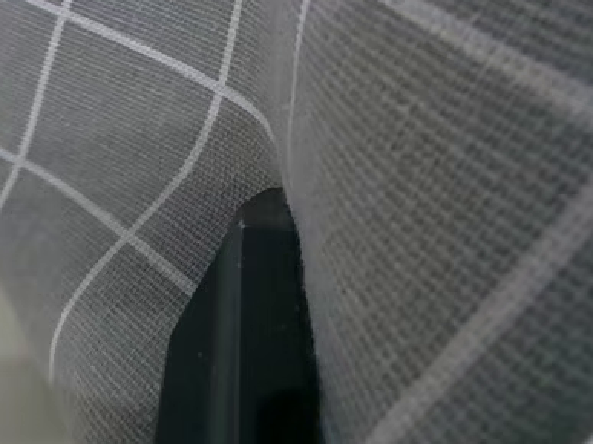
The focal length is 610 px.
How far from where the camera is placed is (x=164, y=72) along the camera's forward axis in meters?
0.101

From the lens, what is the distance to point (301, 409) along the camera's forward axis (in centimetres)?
6.0

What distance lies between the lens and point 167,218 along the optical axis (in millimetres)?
100

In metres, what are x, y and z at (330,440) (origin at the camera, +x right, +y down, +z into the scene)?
(0.003, 0.021, 0.061)

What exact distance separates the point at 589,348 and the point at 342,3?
41mm

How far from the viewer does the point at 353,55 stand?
0.062 m

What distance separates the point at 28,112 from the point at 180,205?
39mm

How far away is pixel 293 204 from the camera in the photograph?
0.075 meters

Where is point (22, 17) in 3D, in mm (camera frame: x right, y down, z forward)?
(-54, -40, 112)

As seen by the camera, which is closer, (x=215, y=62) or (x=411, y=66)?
(x=411, y=66)

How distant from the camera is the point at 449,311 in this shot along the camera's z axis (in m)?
0.056

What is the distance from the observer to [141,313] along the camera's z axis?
0.094m

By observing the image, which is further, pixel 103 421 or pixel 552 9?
pixel 103 421

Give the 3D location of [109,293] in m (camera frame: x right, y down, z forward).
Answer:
(-0.031, 0.012, 0.098)

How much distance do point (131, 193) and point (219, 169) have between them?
1.8 centimetres

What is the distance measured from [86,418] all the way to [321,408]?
0.044 meters

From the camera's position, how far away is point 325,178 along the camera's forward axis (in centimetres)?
6.5

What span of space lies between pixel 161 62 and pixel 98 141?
18 mm

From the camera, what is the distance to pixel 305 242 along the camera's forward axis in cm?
6.9

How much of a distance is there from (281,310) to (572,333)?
0.089 feet
